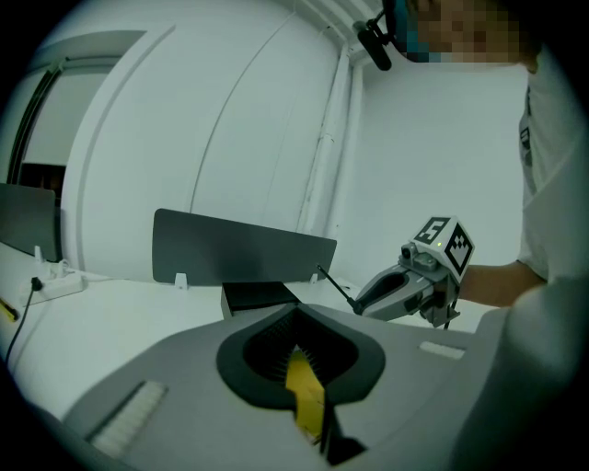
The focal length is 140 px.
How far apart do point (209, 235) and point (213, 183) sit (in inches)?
8.77

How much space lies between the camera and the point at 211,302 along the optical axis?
1.191 feet

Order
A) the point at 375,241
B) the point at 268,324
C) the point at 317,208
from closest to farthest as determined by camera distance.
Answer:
the point at 268,324, the point at 317,208, the point at 375,241

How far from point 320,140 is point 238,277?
78.7 cm

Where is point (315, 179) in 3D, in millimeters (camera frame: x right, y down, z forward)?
(100, -273, 659)

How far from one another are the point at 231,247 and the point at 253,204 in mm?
229

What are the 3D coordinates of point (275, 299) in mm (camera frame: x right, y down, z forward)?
(-54, 181, 364)

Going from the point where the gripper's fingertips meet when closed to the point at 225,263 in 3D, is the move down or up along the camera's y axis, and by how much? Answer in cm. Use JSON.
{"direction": "down", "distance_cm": 4.6}

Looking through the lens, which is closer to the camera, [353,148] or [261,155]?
[261,155]

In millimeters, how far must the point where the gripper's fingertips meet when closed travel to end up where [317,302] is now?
487

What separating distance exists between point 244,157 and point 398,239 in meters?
0.886

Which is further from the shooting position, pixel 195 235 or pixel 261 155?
pixel 261 155

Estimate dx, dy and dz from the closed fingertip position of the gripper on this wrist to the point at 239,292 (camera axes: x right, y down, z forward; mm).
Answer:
(-157, 104, 234)

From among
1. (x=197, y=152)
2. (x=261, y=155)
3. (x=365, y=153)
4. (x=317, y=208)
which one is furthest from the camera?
(x=365, y=153)

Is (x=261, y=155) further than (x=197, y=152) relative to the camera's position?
Yes

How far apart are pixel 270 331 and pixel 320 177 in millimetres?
689

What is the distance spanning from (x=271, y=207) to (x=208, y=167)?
12.51 inches

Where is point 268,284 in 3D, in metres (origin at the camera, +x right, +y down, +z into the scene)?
(-0.087, 0.162, 0.430)

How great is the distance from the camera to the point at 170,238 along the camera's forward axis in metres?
0.327

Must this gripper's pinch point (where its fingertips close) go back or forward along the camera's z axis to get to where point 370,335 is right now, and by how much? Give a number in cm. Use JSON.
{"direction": "back", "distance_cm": 5.9}

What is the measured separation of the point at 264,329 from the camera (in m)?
0.062

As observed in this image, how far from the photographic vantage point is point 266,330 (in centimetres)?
6.3

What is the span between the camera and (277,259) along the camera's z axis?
561 mm

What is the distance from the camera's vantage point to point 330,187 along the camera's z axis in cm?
82.3

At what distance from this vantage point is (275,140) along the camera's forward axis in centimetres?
57.4

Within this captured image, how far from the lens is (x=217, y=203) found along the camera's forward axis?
50.0 cm

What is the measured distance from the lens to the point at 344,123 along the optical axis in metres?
0.805
